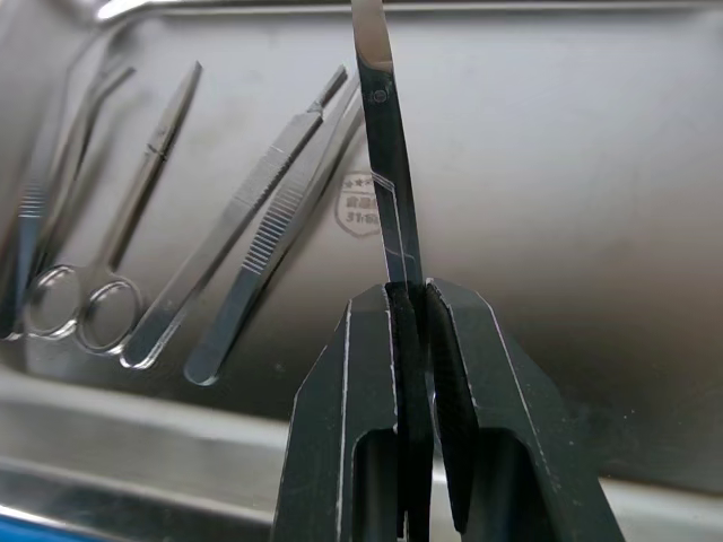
The Euclidean distance from the thin steel instrument at (384, 146) to point (473, 312) measures 41 mm.
From the viewpoint of this photo, point (11, 280) is 155 mm away.
Relative to the camera, the thin steel instrument at (384, 146) sits at a depth of 95 mm.
Along the camera's viewing axis, point (385, 414) is 60 mm out.
Of point (365, 339) and point (107, 346), the more distant from the viewpoint is point (107, 346).
The estimated depth of point (34, 283) from the camera is 156 mm.
Weighing point (473, 312) against point (357, 217) for camera distance, the nearer is point (473, 312).
